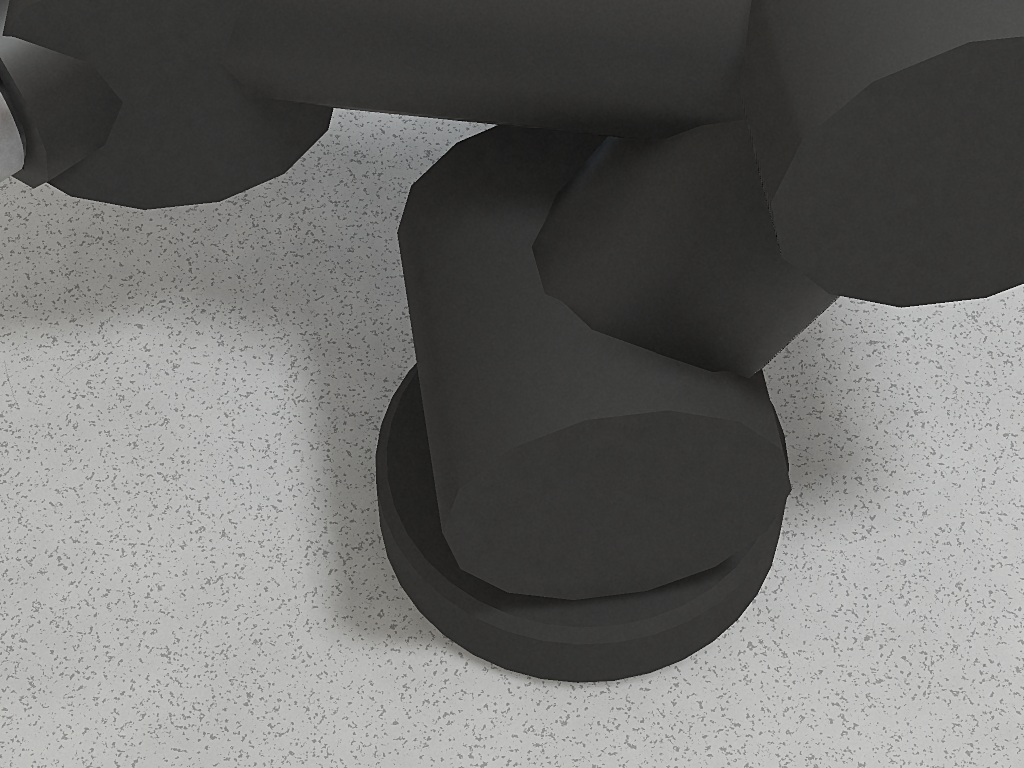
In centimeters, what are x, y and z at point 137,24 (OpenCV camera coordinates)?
(-10.7, -10.3, 64.0)

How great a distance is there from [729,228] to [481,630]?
18.4 cm

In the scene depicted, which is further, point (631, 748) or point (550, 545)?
point (631, 748)

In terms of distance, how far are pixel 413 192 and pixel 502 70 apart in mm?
104

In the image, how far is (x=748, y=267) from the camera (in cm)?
61.6

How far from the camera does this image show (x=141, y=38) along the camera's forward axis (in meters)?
0.65

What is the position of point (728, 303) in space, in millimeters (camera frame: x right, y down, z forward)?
(61, -23, 627)

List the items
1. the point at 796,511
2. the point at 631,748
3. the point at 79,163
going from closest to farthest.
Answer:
the point at 79,163 → the point at 631,748 → the point at 796,511

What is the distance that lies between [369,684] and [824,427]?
18.9cm

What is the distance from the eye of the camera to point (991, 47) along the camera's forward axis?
524mm

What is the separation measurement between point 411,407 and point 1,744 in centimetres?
17.5

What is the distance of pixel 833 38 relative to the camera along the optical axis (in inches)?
21.39

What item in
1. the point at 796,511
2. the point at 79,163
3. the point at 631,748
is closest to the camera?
the point at 79,163

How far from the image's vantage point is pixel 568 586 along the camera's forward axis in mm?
708

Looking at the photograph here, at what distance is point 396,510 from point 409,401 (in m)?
0.04

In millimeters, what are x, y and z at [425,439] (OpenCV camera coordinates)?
(-29, 19, 757)

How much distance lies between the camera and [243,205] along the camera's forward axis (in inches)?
33.83

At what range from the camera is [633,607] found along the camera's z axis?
0.72 meters

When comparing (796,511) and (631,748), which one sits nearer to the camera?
(631,748)

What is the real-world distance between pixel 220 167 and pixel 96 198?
0.04m

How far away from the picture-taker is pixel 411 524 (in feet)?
2.42

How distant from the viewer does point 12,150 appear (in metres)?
0.66

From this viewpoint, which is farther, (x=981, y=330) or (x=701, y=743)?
(x=981, y=330)
